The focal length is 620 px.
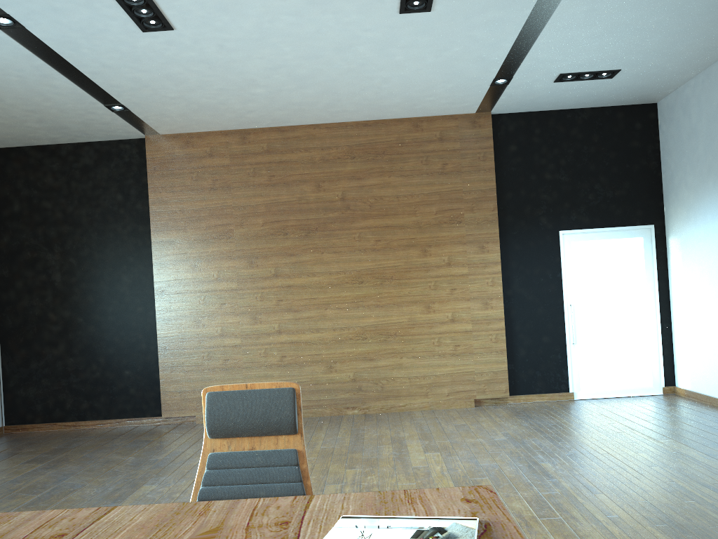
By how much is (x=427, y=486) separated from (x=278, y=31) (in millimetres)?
3867

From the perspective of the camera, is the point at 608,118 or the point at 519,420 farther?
the point at 608,118

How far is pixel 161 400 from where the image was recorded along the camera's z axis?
7937 mm

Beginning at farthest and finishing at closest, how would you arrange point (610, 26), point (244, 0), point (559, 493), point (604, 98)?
point (604, 98)
point (610, 26)
point (244, 0)
point (559, 493)

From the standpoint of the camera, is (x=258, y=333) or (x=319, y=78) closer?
(x=319, y=78)

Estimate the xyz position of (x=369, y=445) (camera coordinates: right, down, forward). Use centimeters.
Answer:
(11, 145, 613)

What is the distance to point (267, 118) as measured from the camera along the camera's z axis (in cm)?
757

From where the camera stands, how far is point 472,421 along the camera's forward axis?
275 inches

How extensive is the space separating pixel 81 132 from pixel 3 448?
12.6 feet

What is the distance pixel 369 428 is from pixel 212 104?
4.01m

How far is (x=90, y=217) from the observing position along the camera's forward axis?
8.07 metres

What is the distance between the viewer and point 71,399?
806cm

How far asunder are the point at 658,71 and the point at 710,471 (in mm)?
4373

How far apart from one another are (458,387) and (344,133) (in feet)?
11.6

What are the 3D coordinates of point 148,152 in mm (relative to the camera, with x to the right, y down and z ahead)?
(-2690, -1863, 7955)

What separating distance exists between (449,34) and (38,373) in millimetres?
6503

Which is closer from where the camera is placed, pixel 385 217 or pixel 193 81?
pixel 193 81

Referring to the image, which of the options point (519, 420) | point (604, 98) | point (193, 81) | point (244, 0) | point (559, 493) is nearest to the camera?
point (559, 493)

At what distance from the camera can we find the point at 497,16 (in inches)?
203

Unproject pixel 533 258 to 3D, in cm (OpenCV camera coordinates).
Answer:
(224, -51, 795)

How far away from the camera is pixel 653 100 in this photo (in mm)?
7822

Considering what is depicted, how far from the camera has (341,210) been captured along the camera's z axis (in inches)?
311

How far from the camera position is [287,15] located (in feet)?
16.1
